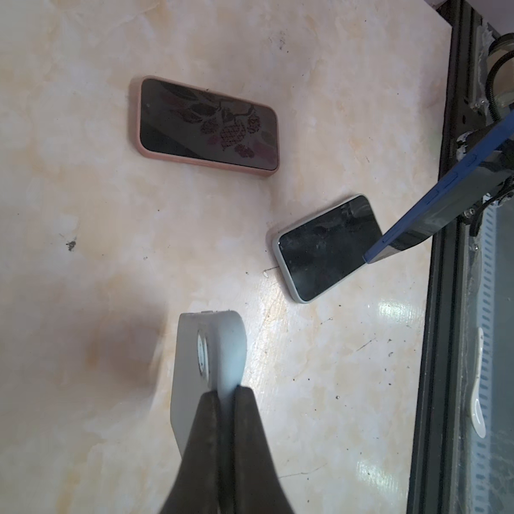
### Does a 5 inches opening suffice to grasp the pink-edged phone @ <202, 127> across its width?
Yes.

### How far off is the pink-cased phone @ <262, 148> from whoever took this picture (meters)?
~0.306 meters.

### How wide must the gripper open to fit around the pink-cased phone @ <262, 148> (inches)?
~3.0 inches.

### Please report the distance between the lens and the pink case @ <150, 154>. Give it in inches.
~10.4 inches.

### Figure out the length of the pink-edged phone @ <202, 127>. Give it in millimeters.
~147 millimeters.

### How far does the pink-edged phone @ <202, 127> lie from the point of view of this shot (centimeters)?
~28.3 centimeters.

